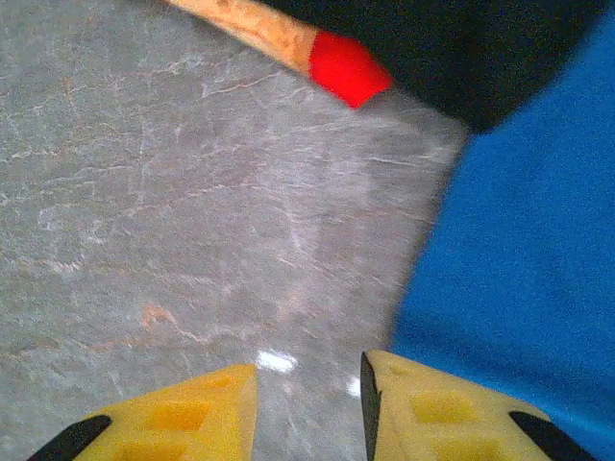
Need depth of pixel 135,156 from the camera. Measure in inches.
7.3 inches
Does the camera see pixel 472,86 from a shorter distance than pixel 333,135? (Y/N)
Y
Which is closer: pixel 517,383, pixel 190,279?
Pixel 517,383
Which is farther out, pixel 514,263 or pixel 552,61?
Pixel 514,263
